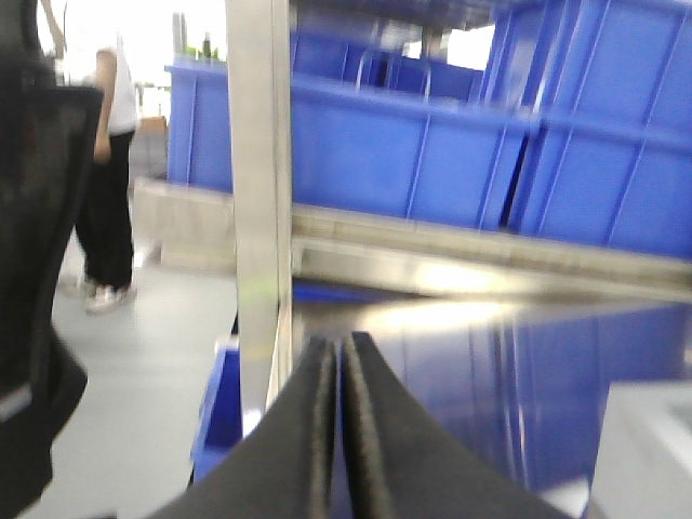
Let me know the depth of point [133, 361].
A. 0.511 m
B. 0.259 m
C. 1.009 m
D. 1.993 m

D

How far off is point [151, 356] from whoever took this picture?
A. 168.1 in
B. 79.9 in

B

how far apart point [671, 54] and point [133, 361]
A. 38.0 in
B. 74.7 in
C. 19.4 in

B

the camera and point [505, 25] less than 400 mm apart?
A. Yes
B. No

B

